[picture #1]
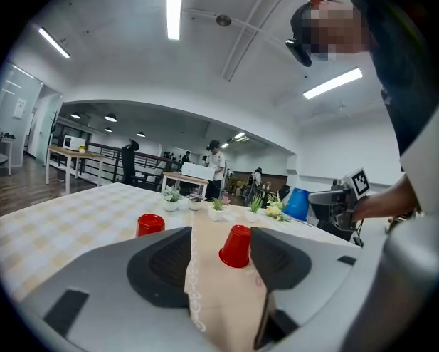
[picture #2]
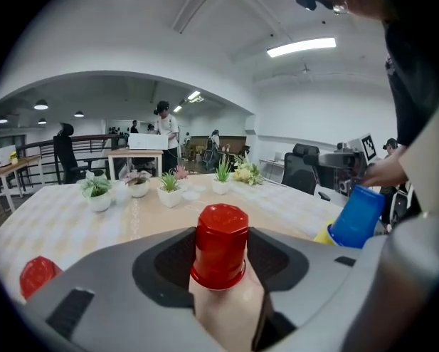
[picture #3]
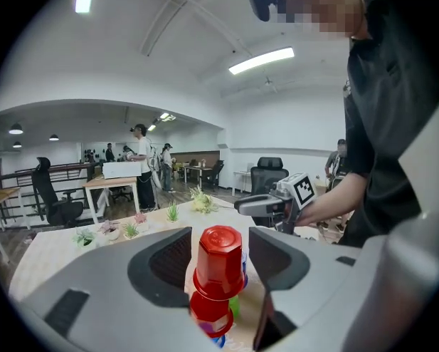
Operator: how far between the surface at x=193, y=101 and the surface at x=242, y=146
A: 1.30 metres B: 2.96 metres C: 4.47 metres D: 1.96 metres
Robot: D: 1.96 metres
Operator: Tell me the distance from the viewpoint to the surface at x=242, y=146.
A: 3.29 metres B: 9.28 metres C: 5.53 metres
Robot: A: 3.29 metres
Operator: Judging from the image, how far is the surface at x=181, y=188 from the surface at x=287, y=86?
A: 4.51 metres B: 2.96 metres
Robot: A: 4.51 metres
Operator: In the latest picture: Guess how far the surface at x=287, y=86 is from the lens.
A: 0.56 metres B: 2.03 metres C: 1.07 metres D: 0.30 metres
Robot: B: 2.03 metres
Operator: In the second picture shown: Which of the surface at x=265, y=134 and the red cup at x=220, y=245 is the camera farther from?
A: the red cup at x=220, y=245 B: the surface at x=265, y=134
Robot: B: the surface at x=265, y=134
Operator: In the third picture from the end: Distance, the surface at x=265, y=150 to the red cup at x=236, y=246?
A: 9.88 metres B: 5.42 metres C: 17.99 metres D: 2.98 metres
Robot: B: 5.42 metres
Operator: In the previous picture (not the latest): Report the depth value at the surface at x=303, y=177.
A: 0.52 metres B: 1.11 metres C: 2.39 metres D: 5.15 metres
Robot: B: 1.11 metres
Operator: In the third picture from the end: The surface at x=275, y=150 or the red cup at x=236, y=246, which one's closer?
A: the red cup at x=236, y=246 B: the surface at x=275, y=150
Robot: A: the red cup at x=236, y=246
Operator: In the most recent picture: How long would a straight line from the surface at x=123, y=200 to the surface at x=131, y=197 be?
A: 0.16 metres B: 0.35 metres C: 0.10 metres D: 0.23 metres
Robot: D: 0.23 metres
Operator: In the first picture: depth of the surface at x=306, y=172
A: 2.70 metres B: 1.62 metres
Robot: A: 2.70 metres
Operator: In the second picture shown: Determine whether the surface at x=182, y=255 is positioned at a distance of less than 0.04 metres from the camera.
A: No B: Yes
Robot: A: No
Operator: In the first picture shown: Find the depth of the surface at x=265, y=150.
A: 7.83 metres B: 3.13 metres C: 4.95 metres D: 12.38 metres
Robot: C: 4.95 metres
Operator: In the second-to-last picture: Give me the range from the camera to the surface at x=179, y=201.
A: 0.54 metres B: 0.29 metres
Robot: B: 0.29 metres
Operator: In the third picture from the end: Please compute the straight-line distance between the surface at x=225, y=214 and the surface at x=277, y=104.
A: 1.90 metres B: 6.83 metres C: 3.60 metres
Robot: C: 3.60 metres
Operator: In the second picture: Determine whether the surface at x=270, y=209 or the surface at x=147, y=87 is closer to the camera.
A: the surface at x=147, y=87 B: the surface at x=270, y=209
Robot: B: the surface at x=270, y=209
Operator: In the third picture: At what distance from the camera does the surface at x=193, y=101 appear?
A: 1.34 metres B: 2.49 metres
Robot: B: 2.49 metres
